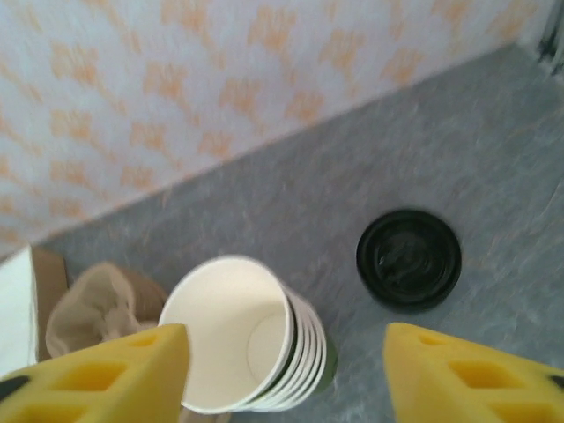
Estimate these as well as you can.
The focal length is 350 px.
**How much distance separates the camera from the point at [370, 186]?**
17.1 inches

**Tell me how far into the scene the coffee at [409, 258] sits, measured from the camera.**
12.9 inches

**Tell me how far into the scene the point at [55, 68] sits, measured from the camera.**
15.1 inches

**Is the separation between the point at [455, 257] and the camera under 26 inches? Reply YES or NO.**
YES

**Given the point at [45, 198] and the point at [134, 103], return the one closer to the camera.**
the point at [134, 103]

